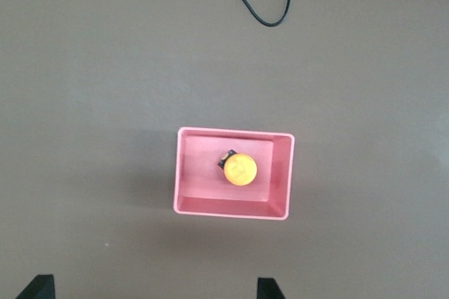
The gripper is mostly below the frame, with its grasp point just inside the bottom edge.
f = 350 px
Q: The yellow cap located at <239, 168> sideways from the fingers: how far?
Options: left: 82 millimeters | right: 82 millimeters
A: right: 82 millimeters
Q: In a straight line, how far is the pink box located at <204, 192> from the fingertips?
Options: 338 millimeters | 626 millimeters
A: 338 millimeters
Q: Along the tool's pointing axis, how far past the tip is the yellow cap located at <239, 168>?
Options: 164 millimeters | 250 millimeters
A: 250 millimeters
